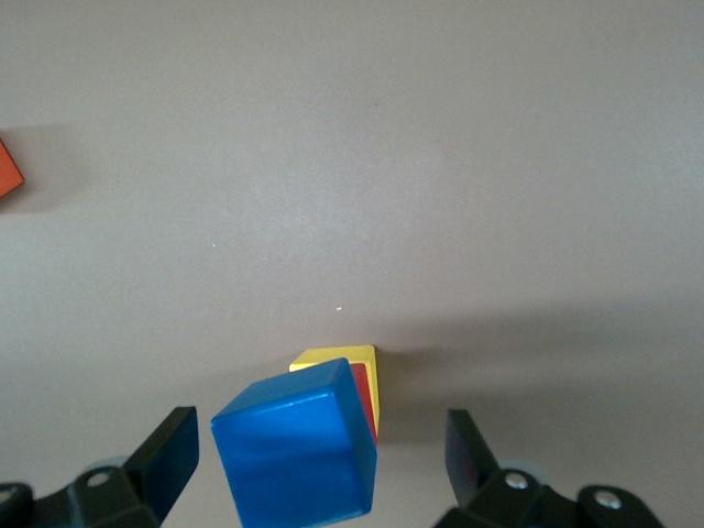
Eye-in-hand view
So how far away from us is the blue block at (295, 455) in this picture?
15.6 centimetres.
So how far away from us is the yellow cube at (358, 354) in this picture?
27.7 centimetres.
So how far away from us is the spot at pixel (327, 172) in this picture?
29.9 centimetres.
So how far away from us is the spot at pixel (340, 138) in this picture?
29.8 centimetres.
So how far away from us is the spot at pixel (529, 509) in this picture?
9.5 centimetres.
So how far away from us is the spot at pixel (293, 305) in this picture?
30.3 centimetres.
